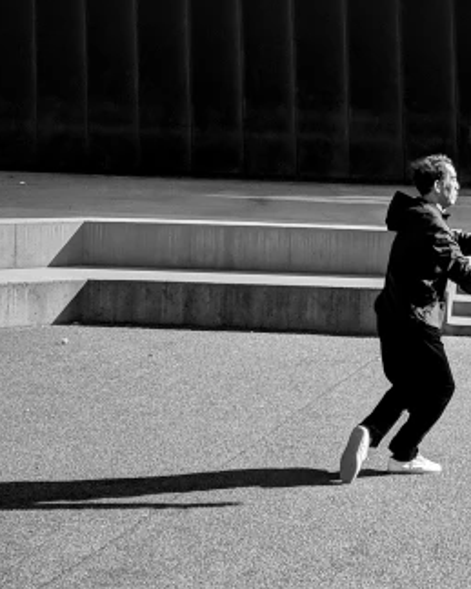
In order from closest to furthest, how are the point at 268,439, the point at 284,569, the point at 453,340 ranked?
1. the point at 284,569
2. the point at 268,439
3. the point at 453,340

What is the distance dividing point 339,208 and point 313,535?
16131mm

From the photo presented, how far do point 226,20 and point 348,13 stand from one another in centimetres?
216

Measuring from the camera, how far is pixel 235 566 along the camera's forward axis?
7.50 metres

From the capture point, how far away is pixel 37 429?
10.4 metres

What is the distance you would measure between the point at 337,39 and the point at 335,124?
142 centimetres

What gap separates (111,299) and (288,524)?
713 centimetres

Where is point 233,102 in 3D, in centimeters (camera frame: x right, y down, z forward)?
(-3, -328, 2901)

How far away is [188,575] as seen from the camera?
736 cm

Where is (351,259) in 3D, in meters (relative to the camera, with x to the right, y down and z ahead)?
(1.10, -0.33, 15.99)

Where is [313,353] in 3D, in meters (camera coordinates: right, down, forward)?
(0.62, 0.47, 13.38)

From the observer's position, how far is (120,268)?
1640 cm

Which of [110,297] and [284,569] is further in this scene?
[110,297]

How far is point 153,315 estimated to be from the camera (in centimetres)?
1498

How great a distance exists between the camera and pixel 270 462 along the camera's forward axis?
953 centimetres

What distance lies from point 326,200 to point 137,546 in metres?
17.5

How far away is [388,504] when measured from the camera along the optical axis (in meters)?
8.57

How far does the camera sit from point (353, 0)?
2808 cm

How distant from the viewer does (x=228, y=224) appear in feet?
53.2

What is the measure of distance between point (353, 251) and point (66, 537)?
8.38 metres

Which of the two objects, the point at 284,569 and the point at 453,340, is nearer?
the point at 284,569

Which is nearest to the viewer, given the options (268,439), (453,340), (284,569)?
(284,569)
